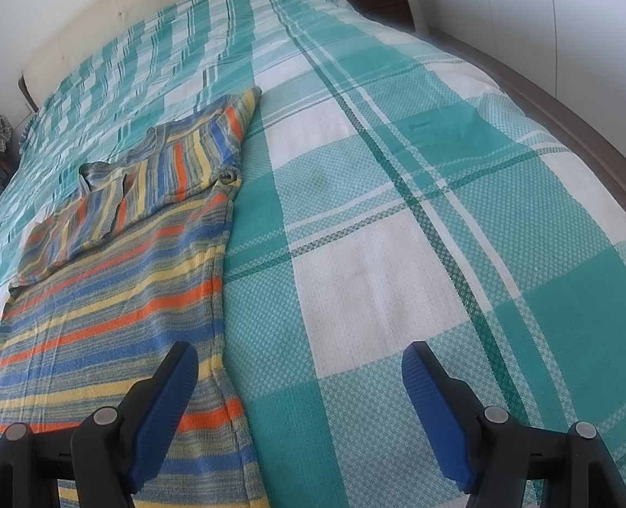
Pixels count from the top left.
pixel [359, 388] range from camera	141 mm
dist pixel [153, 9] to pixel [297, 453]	1793 mm
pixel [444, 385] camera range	84 mm
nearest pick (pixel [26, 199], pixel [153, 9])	pixel [26, 199]
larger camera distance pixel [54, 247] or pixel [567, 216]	pixel [54, 247]
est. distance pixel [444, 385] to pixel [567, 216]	134 mm
